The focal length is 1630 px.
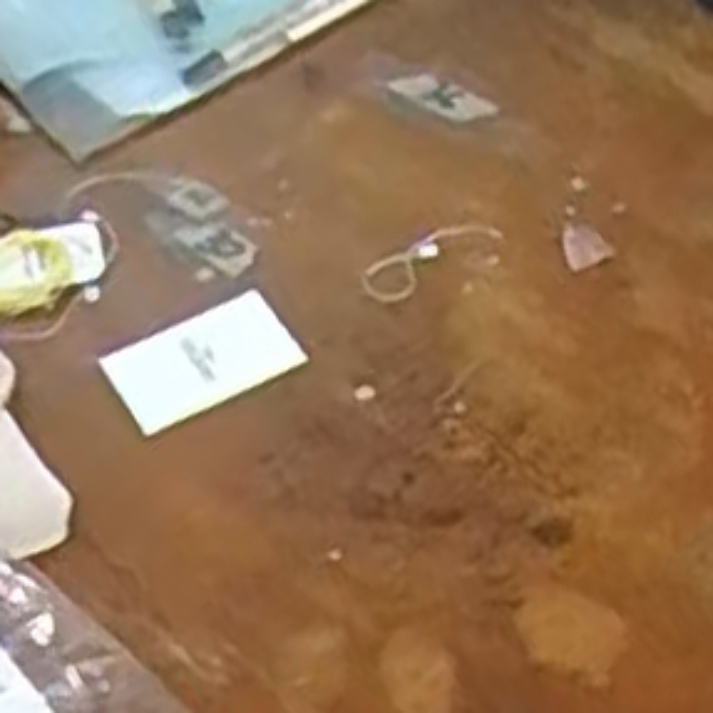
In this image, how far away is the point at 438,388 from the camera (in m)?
0.83

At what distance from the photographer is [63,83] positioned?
1.01m

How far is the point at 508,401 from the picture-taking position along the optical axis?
0.82 metres

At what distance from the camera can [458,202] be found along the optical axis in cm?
90.1

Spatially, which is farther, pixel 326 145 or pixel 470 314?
pixel 326 145

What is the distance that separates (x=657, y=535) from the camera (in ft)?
2.45

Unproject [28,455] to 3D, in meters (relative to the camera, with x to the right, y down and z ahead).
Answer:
(-0.156, 0.047, 0.804)

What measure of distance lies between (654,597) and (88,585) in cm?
26.1

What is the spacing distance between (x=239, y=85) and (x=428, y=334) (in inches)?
9.57

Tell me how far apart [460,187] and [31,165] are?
0.26 meters

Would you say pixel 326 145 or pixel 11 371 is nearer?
pixel 11 371

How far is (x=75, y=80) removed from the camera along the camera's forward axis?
1010mm

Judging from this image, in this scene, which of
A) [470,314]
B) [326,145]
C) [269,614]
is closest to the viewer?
[269,614]

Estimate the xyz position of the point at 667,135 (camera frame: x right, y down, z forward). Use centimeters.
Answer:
(17.6, -12.6, 91.2)

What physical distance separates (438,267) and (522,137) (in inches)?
4.21

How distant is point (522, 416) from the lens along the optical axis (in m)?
0.81

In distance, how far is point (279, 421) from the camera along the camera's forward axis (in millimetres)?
831

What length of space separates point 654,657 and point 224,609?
0.641 feet

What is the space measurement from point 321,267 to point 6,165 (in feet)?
0.73

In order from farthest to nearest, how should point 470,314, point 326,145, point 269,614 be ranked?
point 326,145
point 470,314
point 269,614

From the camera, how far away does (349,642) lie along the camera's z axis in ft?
2.39

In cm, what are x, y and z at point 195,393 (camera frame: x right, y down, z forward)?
(-8.2, 1.9, 85.0)
